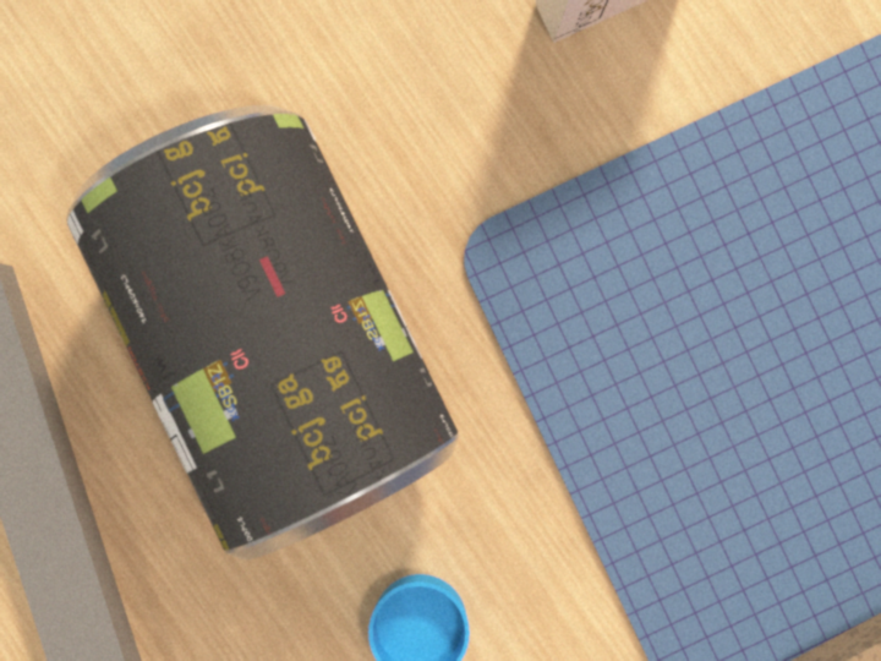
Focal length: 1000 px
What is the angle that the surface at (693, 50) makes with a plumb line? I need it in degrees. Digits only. 90
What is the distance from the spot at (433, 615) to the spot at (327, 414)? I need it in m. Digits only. 0.100
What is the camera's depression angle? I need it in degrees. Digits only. 88
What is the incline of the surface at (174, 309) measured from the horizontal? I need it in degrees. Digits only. 23
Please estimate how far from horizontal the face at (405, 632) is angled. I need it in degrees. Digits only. 0
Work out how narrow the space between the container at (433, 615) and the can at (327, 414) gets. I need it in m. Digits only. 0.031
